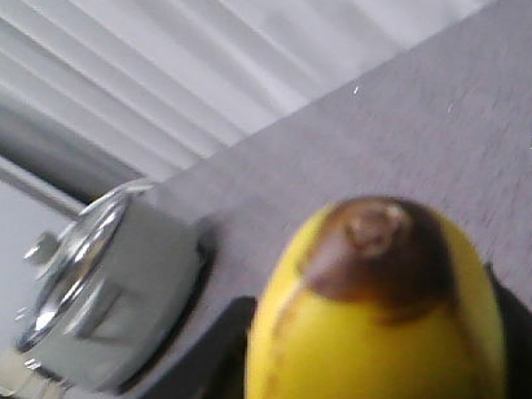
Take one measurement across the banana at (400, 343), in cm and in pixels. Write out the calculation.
True size: about 3.4 cm
Edge pixels: (247, 343), (504, 343)
Size in pixels = 504 - 247 = 257 px
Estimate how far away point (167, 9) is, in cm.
90.4
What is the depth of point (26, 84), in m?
1.27
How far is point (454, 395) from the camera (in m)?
0.08
